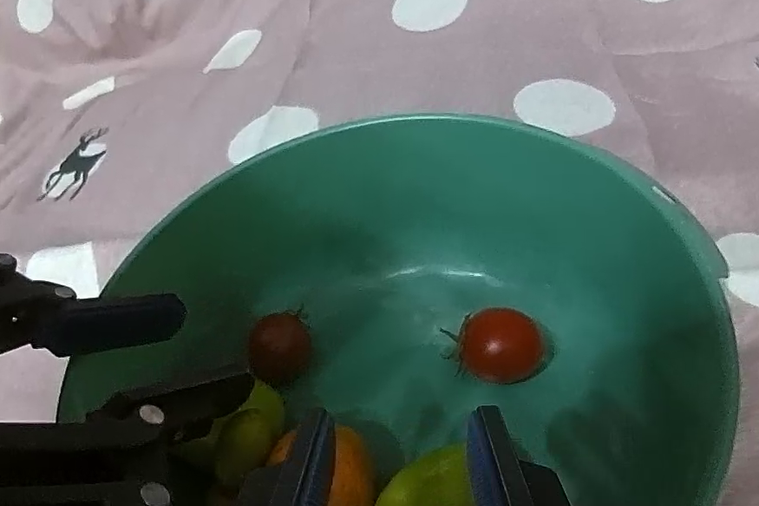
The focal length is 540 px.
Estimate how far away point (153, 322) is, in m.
0.168
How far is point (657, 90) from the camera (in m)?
0.334
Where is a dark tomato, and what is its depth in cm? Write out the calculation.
Pixel: (278, 346)
Endpoints: (274, 313), (286, 386)
Apparent span = √((286 - 274)² + (386 - 313)²) = 74 px
Actual span ≈ 3.1 cm
Depth = focal length × actual span / apparent span = 540 × 3.1 / 74 = 22.6 cm
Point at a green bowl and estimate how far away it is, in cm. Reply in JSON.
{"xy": [669, 246], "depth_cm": 15.2}
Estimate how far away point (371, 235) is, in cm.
23.8
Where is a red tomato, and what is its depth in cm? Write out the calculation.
Pixel: (501, 344)
Endpoints: (452, 357), (546, 334)
Apparent span = √((546 - 452)² + (357 - 334)²) = 97 px
Actual span ≈ 3.8 cm
Depth = focal length × actual span / apparent span = 540 × 3.8 / 97 = 21.2 cm
